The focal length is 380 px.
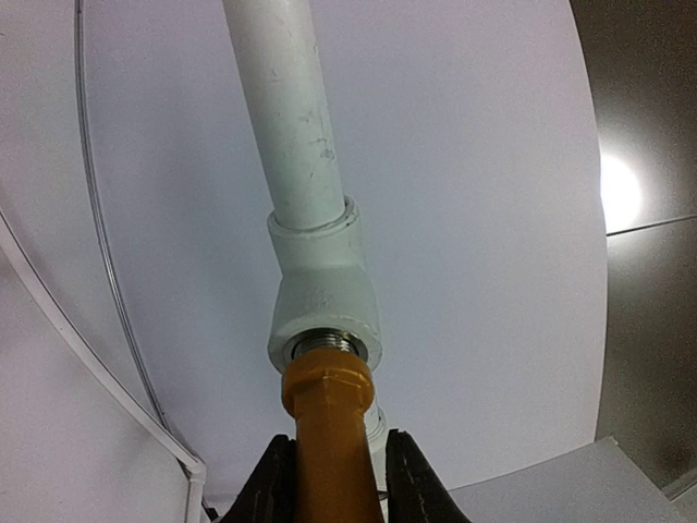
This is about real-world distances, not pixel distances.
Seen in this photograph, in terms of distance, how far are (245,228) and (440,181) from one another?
1.049ft

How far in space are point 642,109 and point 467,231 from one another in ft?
1.73

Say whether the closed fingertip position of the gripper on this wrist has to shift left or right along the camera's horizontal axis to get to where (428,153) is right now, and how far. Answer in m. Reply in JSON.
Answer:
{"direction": "right", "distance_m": 0.137}

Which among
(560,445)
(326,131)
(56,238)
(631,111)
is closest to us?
(326,131)

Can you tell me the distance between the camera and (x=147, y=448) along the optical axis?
541 mm

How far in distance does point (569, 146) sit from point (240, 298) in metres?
0.64

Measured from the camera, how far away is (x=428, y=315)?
624 millimetres

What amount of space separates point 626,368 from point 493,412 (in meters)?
0.41

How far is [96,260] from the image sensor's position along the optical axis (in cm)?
52.2

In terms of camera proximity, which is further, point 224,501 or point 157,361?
point 224,501

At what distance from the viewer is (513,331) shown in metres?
0.64

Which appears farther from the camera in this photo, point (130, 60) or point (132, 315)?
point (132, 315)

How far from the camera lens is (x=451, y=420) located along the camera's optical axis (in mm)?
672

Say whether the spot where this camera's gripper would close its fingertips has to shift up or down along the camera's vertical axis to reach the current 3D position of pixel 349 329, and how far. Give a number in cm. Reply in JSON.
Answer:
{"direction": "up", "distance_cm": 3.0}

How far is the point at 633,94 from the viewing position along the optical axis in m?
0.58

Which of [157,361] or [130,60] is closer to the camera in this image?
[130,60]

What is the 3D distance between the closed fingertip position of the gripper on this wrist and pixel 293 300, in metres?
0.06

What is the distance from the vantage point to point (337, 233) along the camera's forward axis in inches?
5.43

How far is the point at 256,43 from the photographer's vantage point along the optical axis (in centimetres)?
9.7

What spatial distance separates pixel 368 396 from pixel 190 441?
2.389 feet

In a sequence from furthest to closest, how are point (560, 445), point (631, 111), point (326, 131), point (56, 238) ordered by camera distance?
point (560, 445) > point (631, 111) > point (56, 238) > point (326, 131)

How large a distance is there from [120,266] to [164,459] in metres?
0.37

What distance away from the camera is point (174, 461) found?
61.5 cm

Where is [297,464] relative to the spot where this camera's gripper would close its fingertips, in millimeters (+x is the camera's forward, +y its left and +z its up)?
(-16, 12, 4)

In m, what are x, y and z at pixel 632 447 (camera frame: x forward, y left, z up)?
(0.793, -0.872, -0.551)

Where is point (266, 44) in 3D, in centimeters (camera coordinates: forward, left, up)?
(9.8, 2.2, 6.5)

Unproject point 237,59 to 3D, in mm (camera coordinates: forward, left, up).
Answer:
(105, 33, 65)
